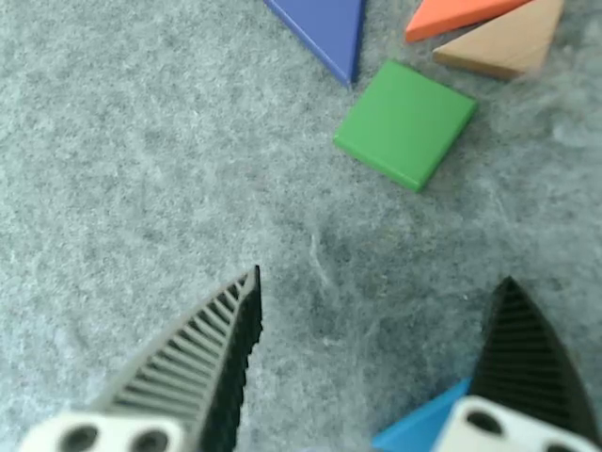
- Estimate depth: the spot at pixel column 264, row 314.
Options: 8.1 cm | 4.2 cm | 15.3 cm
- 15.3 cm
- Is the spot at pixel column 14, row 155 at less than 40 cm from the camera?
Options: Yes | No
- Yes
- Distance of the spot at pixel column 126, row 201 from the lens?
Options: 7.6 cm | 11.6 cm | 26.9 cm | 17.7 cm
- 17.7 cm
